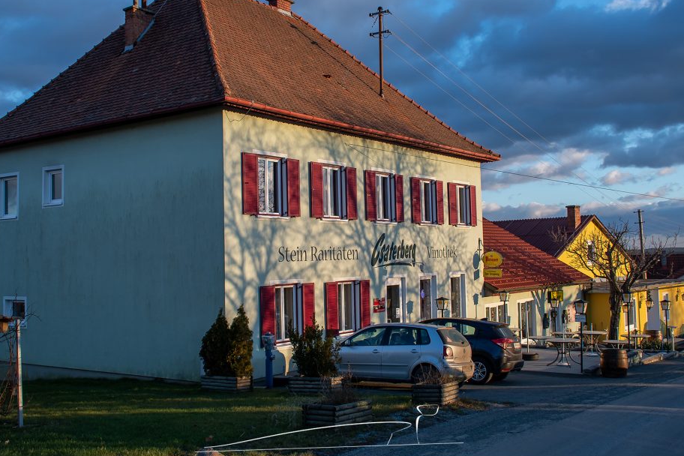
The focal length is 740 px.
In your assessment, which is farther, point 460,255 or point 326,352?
point 460,255

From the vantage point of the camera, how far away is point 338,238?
21.2 meters

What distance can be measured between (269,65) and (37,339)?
1008 centimetres

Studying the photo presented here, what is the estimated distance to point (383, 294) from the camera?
23095 mm

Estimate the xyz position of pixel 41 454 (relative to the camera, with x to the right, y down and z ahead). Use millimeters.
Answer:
(-3734, 2820, 9205)

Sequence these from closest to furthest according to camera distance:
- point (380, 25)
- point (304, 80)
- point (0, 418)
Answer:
point (0, 418), point (304, 80), point (380, 25)

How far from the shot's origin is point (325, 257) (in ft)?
67.6

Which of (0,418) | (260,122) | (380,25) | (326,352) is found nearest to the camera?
(0,418)

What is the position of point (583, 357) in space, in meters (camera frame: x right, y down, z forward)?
(7.96, 4.27, 24.73)

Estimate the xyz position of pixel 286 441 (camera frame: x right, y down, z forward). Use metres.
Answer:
(-0.80, 3.08, 10.76)

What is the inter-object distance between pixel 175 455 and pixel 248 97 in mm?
10254

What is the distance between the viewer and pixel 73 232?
19.9m

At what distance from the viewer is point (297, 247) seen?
1963 cm

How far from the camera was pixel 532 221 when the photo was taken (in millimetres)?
50414

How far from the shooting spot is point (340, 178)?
2162 cm

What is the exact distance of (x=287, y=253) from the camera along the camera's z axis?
19278 millimetres

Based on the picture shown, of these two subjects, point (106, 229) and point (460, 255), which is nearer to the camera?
point (106, 229)

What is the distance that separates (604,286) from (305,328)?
27166 millimetres

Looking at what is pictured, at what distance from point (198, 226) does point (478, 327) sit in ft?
24.4

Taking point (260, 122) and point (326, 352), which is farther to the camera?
point (260, 122)

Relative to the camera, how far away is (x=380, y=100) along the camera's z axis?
2634 centimetres

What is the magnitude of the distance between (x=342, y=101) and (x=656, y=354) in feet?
52.2

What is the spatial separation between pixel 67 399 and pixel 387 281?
1121 centimetres
